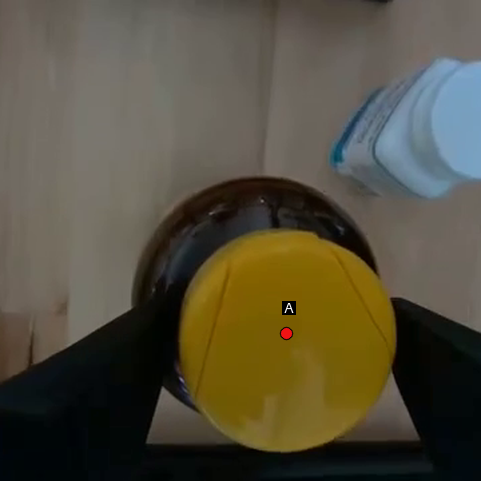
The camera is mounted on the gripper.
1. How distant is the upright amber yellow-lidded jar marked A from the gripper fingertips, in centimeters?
2.1
